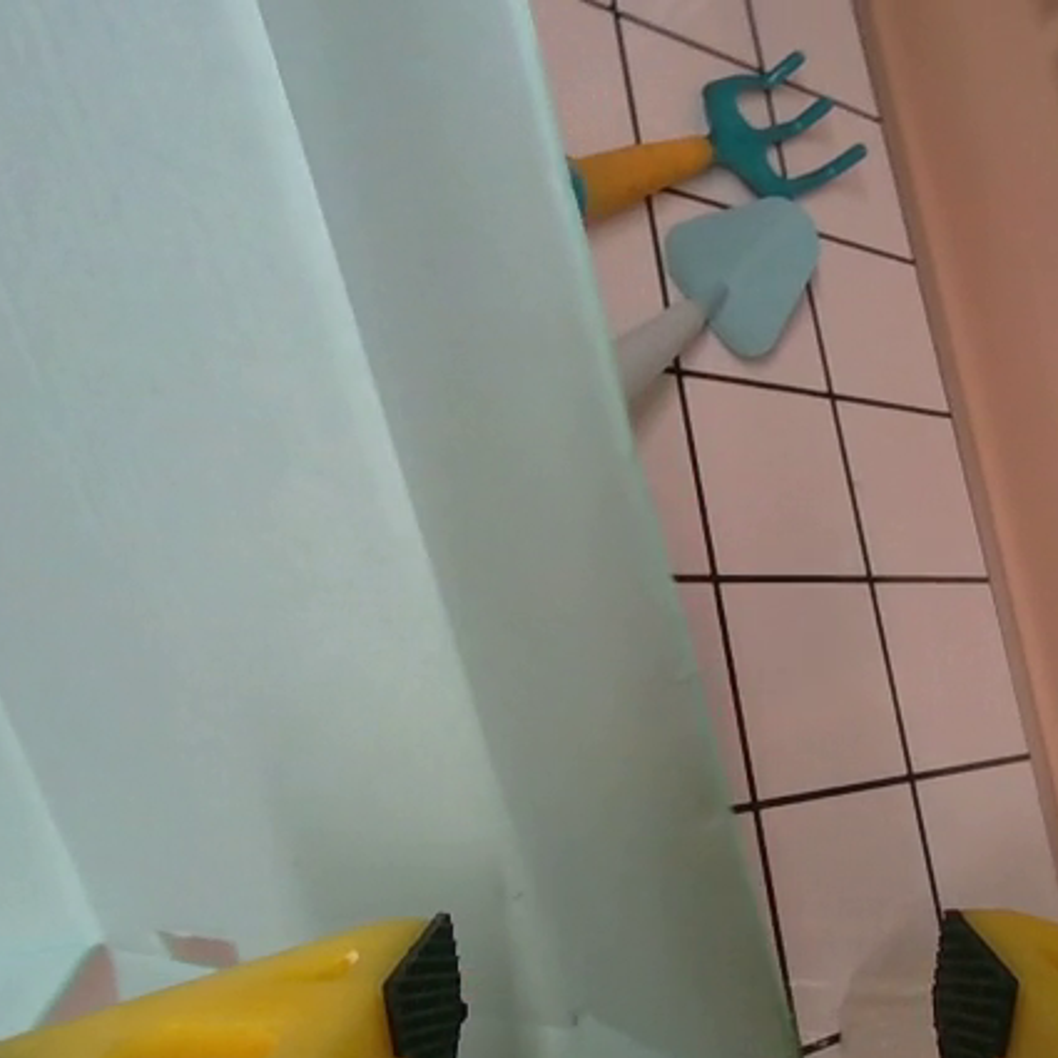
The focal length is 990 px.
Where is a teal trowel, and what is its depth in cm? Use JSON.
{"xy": [740, 262], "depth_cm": 47.7}
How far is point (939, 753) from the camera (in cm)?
49.1
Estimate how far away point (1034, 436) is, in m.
0.570
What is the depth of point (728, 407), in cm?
46.6
